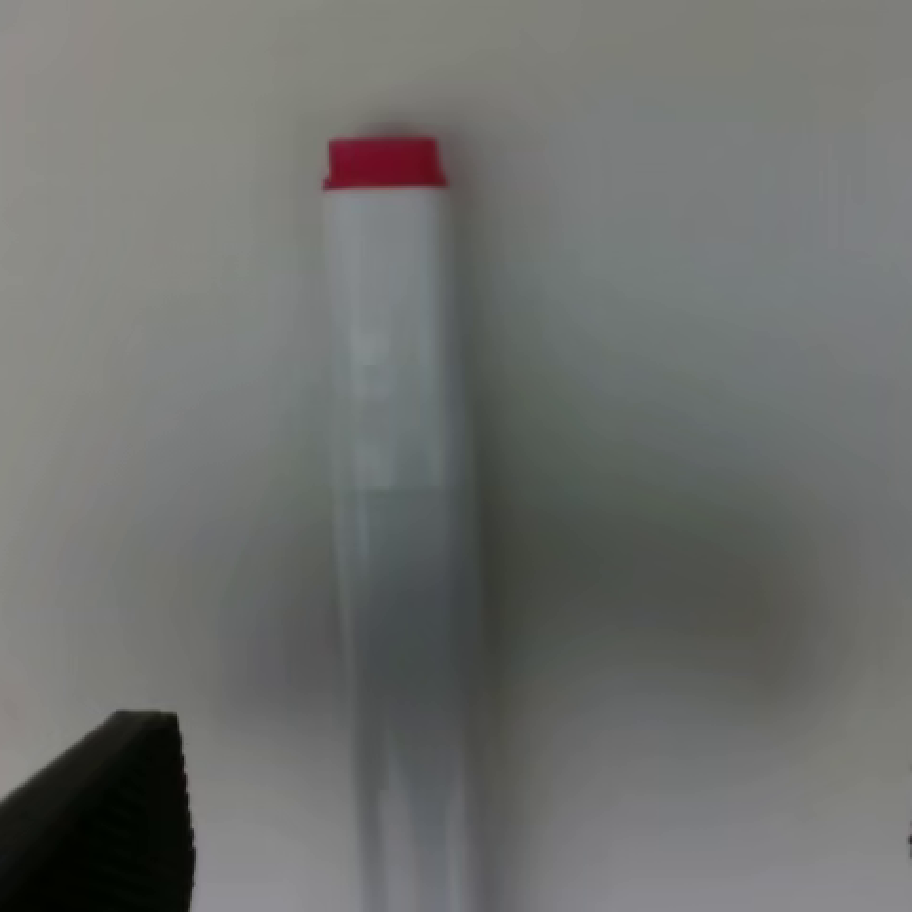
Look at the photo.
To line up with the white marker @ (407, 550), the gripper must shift left.
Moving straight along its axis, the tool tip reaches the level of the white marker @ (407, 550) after 1.2 centimeters.
